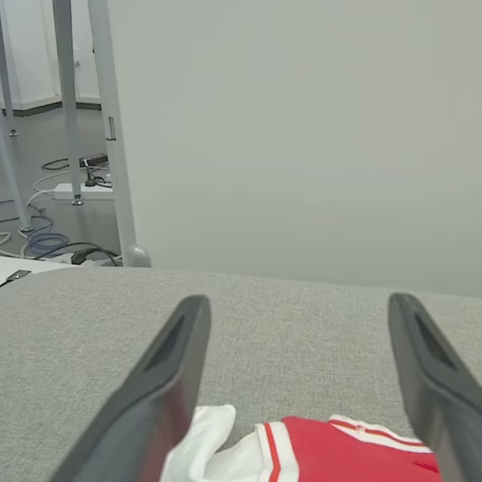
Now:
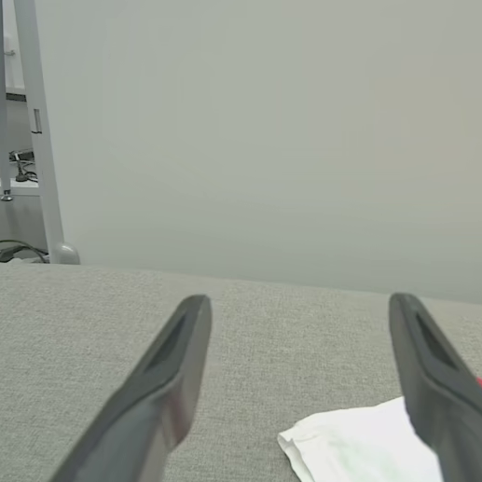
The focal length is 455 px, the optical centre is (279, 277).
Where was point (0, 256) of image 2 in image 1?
[74, 258]
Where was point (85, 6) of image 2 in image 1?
[157, 13]
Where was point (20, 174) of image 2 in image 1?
[89, 179]
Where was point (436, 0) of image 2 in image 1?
out of view
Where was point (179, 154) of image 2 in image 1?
[248, 155]
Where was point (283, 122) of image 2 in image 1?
[354, 119]
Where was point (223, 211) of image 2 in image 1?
[291, 211]
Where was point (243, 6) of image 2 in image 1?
[314, 3]
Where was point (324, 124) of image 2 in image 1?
[397, 119]
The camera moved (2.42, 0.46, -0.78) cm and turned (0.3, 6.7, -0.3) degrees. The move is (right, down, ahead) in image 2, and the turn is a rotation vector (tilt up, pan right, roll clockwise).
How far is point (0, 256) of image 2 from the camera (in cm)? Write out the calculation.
Same point in image 1: (74, 258)
Lens distortion: small
Corrected for the turn = (74, 258) rotated by (-0.3, -6.7, 0.3) degrees = (6, 258)
Disparity in x = 6 - 0 = 6 px, too small to triangulate
Estimated depth: about 108.5 cm
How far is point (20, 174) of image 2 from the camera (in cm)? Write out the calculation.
Same point in image 1: (89, 179)
Lens distortion: small
Corrected for the turn = (89, 179) rotated by (-0.3, -6.7, 0.3) degrees = (24, 175)
Disparity in x = 24 - 20 = 4 px, too small to triangulate
Estimated depth: about 160.6 cm
